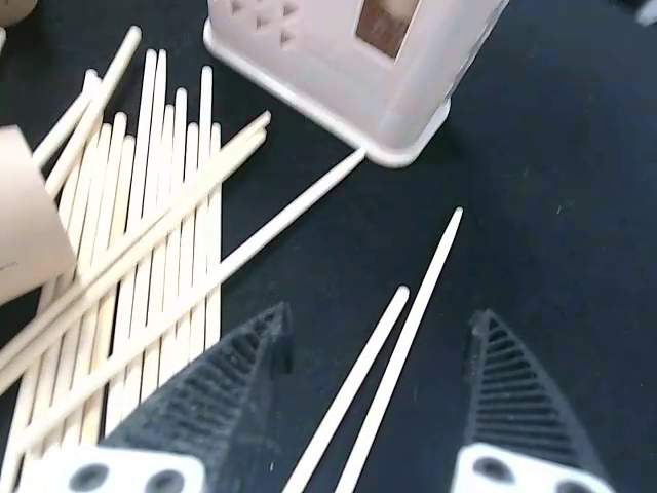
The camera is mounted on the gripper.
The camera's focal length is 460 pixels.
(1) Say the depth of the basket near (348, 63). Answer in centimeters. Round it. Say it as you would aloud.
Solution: twenty centimetres
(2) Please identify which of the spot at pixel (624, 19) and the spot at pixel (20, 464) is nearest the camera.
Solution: the spot at pixel (20, 464)
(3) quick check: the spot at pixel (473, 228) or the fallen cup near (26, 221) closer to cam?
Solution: the fallen cup near (26, 221)
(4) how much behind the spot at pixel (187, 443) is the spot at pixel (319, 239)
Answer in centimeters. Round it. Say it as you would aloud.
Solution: thirteen centimetres
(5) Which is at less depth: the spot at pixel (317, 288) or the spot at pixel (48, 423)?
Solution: the spot at pixel (48, 423)
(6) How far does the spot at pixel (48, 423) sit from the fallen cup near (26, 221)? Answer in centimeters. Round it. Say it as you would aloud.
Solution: seven centimetres
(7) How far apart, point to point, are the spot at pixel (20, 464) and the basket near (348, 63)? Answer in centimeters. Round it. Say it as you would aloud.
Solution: twenty centimetres
